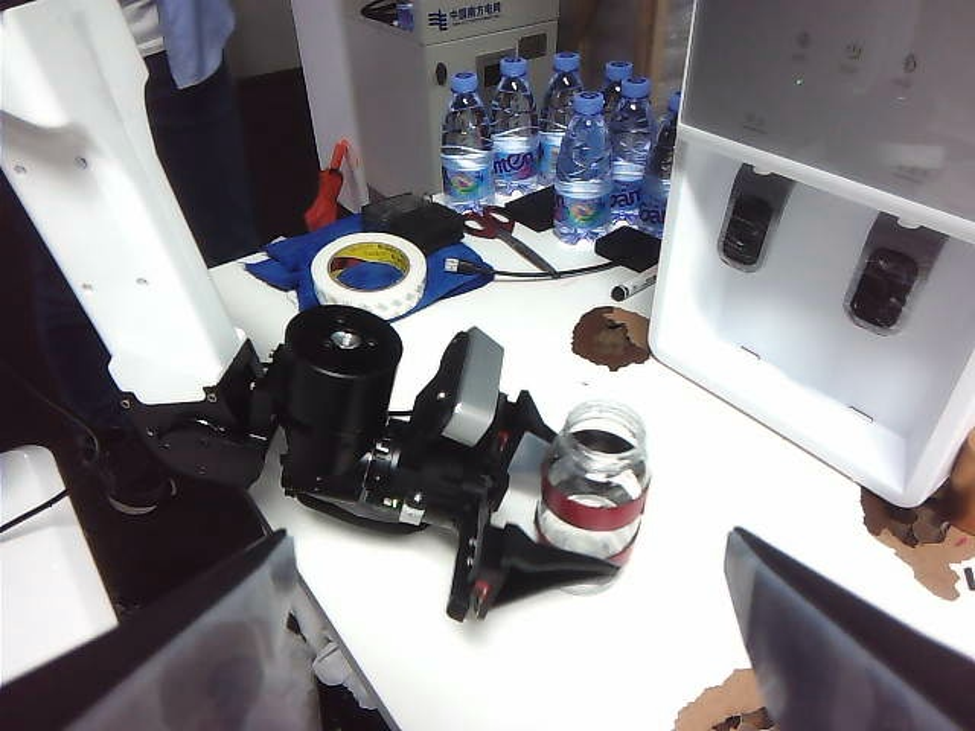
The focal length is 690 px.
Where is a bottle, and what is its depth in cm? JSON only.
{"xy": [584, 181], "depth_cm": 78.9}
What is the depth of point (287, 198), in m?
2.631
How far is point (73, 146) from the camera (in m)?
0.313
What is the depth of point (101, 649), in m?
0.075
